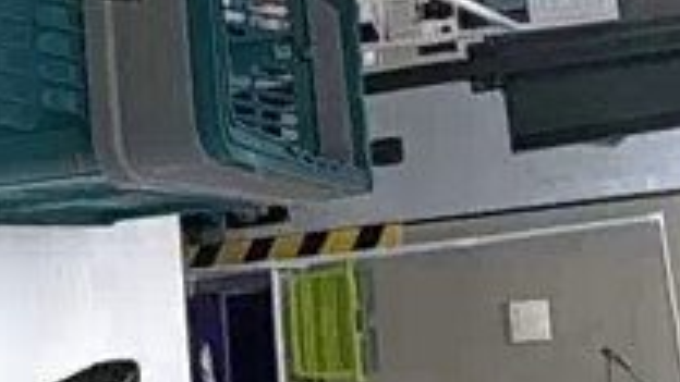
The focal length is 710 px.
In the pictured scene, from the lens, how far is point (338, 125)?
0.593 meters

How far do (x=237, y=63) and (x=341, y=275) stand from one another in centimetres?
147.9

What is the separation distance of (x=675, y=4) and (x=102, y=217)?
1.400 metres

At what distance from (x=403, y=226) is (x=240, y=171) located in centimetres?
206.2

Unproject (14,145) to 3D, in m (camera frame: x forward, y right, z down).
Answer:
(0.325, -0.140, -0.020)

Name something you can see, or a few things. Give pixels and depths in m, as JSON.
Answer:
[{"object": "basket wall", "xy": [145, 79], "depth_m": 0.297}]

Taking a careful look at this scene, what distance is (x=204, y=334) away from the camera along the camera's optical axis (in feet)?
6.182

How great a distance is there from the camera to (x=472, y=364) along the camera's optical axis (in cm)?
223.9

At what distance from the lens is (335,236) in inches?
94.76

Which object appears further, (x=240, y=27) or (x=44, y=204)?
(x=240, y=27)

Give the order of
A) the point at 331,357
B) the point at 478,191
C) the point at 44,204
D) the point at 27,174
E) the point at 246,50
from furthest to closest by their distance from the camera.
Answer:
the point at 478,191 > the point at 331,357 > the point at 246,50 > the point at 44,204 > the point at 27,174

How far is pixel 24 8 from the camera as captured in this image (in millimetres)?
340

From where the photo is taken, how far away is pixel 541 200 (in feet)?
7.523

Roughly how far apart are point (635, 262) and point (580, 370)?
0.379 meters

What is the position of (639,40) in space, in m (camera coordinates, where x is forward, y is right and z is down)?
(1.464, 0.647, -0.326)

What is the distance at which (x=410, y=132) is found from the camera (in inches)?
95.12

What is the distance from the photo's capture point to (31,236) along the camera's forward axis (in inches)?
21.73

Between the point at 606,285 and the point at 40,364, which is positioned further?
the point at 606,285
